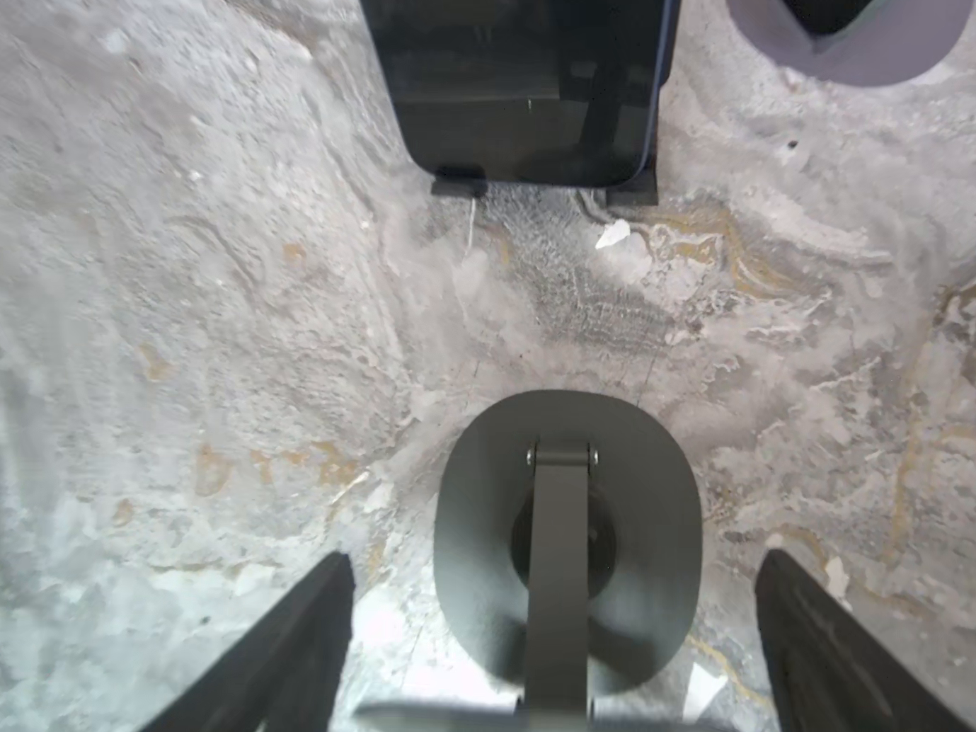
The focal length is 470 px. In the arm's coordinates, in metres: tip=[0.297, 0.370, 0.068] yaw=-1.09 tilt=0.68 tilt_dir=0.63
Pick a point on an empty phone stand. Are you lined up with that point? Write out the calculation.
Empty phone stand: pixel (569, 536)
Spot straight below the gripper: (562, 533)
Gap right in the picture ≈ 0.002 m
Gap up in the picture ≈ -0.001 m
Picture right, in the arm's axes = (cos(yaw), sin(yaw)) = (cos(-1.09), sin(-1.09)) = (0.462, -0.887)
Picture up, in the arm's axes = (-sin(yaw), cos(yaw)) = (0.887, 0.462)
Move = gap right × picture right + gap up × picture up = 0.002 × (0.462, -0.887) + (-0.001) × (0.887, 0.462) = (0.000, -0.002) m
New position = tip + move = (0.297, 0.370) + (0.000, -0.002) = (0.297, 0.368) m
Length of the move = √(0.000² + (-0.002)²) = 0.002 m
Lined up (within 0.02 m)? 0.002 < 0.02, so yes
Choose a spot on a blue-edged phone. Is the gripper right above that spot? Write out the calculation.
Blue-edged phone: pixel (524, 30)
Spot straight below the gripper: (562, 533)
Gap right in the picture ≈ -0.003 m
Gap up in the picture ≈ 0.111 m
Picture right, in the arm's axes = (cos(yaw), sin(yaw)) = (cos(-1.09), sin(-1.09)) = (0.462, -0.887)
Picture up, in the arm's axes = (-sin(yaw), cos(yaw)) = (0.887, 0.462)
Move = gap right × picture right + gap up × picture up = -0.003 × (0.462, -0.887) + 0.111 × (0.887, 0.462) = (0.097, 0.054) m
New position = tip + move = (0.297, 0.370) + (0.097, 0.054) = (0.394, 0.424) m
Length of the move = √(0.097² + 0.054²) = 0.111 m
Lined up (within 0.02 m)? 0.111 ≥ 0.02, so no
